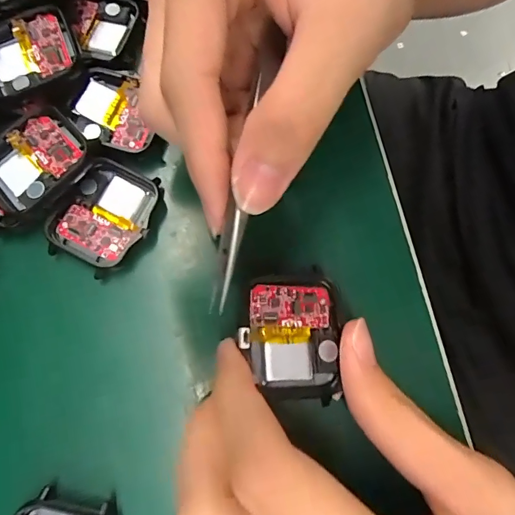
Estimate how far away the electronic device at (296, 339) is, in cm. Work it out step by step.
Edge pixels: (289, 278), (289, 399)
True span ≈ 4.3 cm
Span in pixels = 399 - 278 = 121 px
Focal length ≈ 410 px
Distance = focal length · true span / span in pixels = 410 · 4.3 / 121 = 14.6 cm
